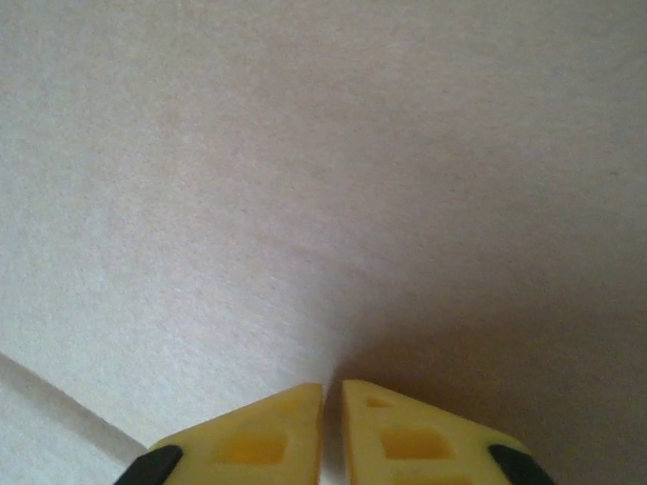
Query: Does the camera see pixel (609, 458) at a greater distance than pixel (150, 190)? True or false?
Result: false
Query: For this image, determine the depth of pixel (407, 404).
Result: 76 millimeters
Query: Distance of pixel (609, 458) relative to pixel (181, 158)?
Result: 117 millimeters
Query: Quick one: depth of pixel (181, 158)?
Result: 109 millimeters
